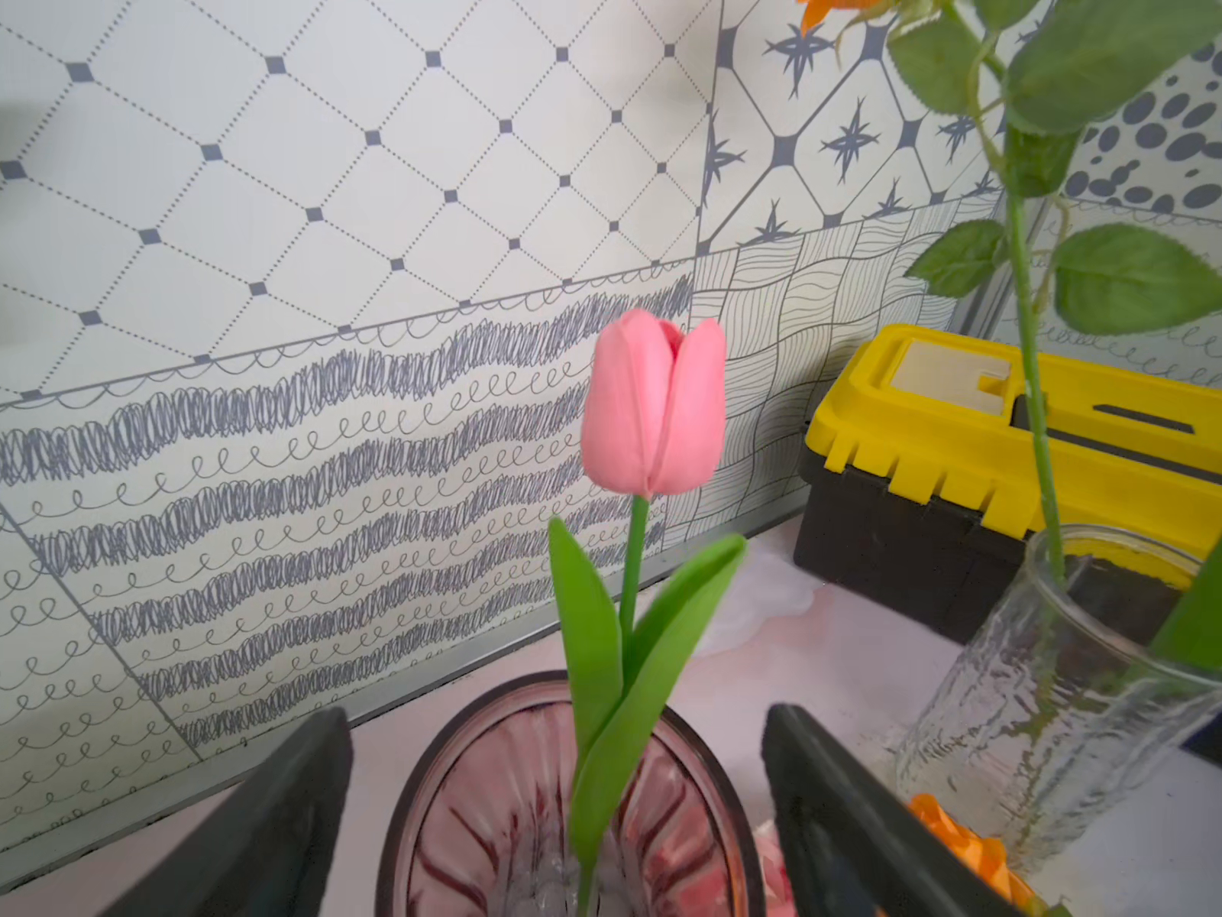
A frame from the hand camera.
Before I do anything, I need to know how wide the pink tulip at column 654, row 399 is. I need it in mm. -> Looks like 32 mm.
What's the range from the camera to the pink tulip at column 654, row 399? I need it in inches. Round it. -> Roughly 5 in.
